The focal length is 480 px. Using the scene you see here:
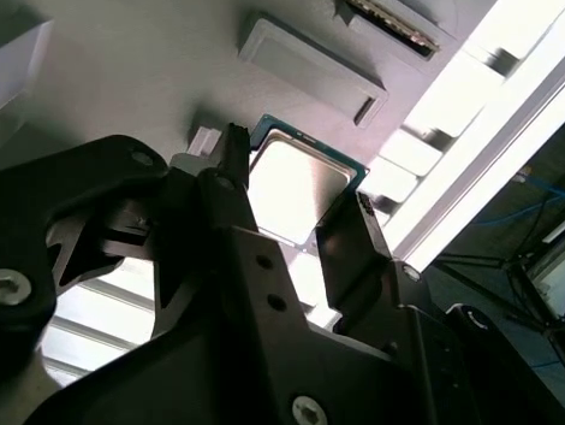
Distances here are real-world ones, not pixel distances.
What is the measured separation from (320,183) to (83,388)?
99 mm

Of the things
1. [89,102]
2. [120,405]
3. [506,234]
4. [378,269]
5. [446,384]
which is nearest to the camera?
[120,405]

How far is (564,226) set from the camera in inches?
39.60

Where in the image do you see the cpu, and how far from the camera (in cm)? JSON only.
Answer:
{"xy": [295, 181], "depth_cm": 14.6}

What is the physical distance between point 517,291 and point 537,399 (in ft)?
4.085

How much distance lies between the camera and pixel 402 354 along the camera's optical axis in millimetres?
92

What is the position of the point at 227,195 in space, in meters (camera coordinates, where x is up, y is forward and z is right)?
(0.004, 0.108, -0.013)

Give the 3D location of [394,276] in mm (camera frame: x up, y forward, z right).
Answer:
(-16, 120, 28)

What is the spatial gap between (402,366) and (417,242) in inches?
6.65

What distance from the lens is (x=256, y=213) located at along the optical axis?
0.495 ft

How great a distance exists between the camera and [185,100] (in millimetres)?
195

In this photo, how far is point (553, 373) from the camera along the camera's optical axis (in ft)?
5.480

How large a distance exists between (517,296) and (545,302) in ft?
0.393

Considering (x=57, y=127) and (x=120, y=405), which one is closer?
(x=120, y=405)

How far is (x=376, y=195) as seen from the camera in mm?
235

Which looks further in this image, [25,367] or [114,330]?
[114,330]

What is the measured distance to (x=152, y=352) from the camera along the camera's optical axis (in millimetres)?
70

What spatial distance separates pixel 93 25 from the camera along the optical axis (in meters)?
0.177
